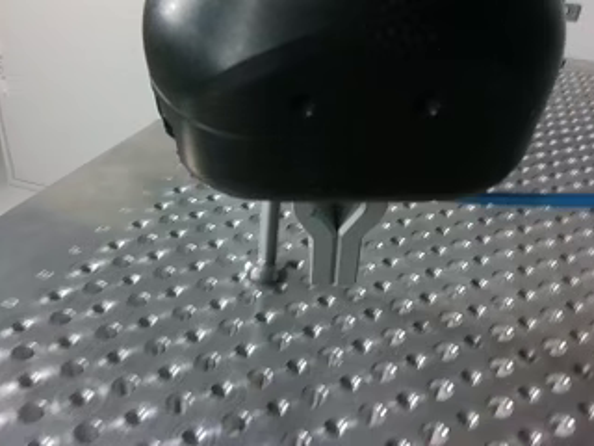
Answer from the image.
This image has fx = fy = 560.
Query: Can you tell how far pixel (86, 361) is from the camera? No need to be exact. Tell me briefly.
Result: It's 8 inches away.
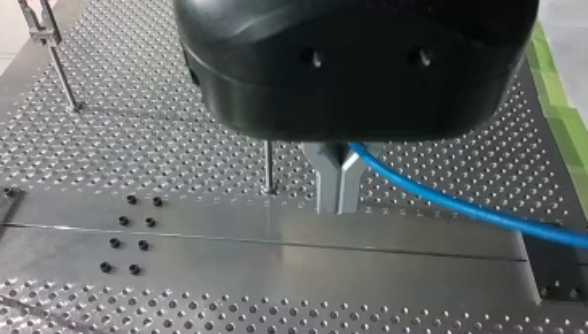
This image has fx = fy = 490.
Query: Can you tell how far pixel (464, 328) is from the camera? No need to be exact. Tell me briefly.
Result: It's 19 inches away.
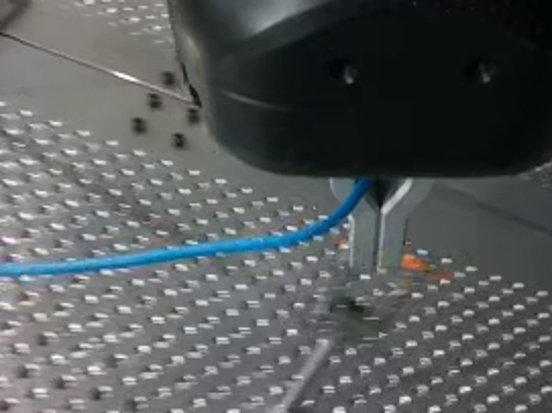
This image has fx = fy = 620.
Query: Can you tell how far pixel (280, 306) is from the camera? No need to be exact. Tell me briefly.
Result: It's 16 inches away.
